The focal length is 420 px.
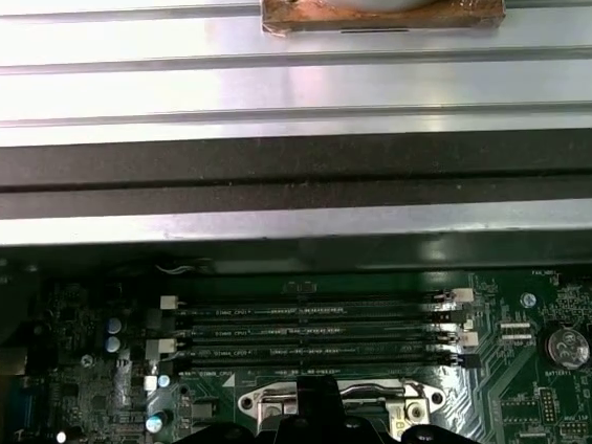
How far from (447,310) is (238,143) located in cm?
16.9

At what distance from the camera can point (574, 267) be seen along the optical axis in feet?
0.715

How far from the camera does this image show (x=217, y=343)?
0.209 meters

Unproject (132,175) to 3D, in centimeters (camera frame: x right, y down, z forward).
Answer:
(-2.9, -0.8, 7.3)

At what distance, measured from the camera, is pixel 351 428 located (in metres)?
0.110

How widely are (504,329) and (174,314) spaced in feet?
0.554

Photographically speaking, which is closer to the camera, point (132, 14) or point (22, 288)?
point (22, 288)

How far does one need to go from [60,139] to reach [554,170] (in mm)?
271

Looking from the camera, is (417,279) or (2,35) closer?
(417,279)

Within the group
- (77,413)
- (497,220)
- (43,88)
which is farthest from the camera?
(43,88)

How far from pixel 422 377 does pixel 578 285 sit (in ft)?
0.318

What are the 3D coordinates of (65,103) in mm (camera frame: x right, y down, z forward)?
(-149, -77, 264)

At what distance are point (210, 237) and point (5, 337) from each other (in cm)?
14.4

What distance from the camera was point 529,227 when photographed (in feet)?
0.241

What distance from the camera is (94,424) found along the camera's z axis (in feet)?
0.661

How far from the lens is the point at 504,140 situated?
7.4 cm

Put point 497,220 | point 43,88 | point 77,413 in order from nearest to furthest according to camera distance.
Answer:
point 497,220, point 77,413, point 43,88

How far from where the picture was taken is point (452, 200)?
74 millimetres

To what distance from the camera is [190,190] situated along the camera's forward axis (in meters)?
0.074

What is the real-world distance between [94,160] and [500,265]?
201 millimetres

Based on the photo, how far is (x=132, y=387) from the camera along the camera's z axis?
20.5 cm

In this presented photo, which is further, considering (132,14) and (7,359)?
(132,14)

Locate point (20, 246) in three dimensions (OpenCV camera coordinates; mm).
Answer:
(-50, 5, 74)
